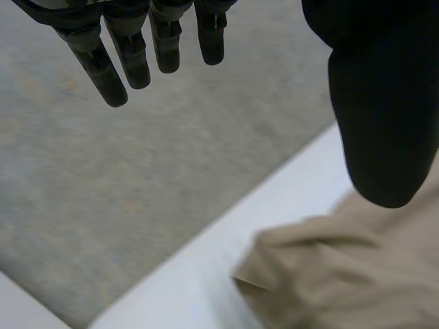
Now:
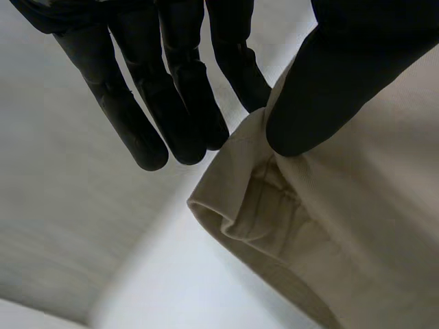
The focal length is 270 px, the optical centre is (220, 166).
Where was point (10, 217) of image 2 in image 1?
[39, 203]
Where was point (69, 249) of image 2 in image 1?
[81, 249]
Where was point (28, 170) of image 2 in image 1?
[68, 164]
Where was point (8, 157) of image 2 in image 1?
[55, 148]
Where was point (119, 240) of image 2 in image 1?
[129, 253]
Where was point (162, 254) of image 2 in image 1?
[166, 281]
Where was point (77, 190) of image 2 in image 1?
[106, 194]
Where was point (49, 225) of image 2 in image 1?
[70, 220]
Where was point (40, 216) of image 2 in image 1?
[66, 209]
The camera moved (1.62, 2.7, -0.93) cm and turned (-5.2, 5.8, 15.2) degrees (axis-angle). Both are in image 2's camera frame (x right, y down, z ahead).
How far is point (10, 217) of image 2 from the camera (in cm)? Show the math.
Match in image 1: (39, 203)
Lens distortion: small
With the camera's turn undone = (39, 203) rotated by (5.2, -5.8, -15.2) degrees = (15, 233)
Parallax in y = 233 - 217 = 16 px
Pixels from centre = 233 - 166 = 67 px
Depth = (focal length * move down - pixels from centre * move ahead) / parallax = (270 * 2.7 - 67 * (-0.93)) / 16 = (729 - (-62.31)) / 16 = 791.31 / 16 = 49.5 cm
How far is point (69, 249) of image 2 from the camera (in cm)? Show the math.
Match in image 1: (81, 249)
Lens distortion: small
With the camera's turn undone = (81, 249) rotated by (5.2, -5.8, -15.2) degrees = (74, 264)
Parallax in y = 264 - 249 = 15 px
Pixels from centre = 264 - 166 = 98 px
Depth = (focal length * move down - pixels from centre * move ahead) / parallax = (270 * 2.7 - 98 * (-0.93)) / 15 = (729 - (-91.14)) / 15 = 820.14 / 15 = 54.7 cm
